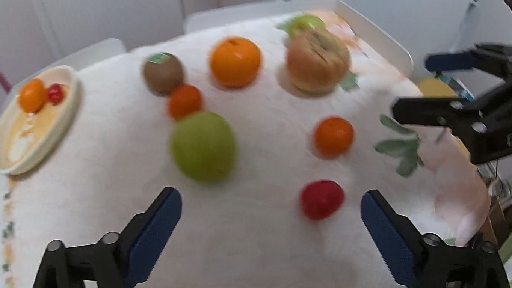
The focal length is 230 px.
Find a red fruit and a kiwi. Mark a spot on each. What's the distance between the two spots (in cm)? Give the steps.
Red fruit: at (321, 199), depth ≈ 15.4 cm
Kiwi: at (163, 73), depth ≈ 22.8 cm
Offset in the image plane ≈ 18.7 cm
Depth offset = 22.8 − 15.4 = 7.4 cm
Distance = √(offset in the image plane² + depth offset²) = √(18.7² + 7.4²) = 20.1 cm
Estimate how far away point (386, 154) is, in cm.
20.6
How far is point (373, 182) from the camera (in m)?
0.187
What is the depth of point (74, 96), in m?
0.220
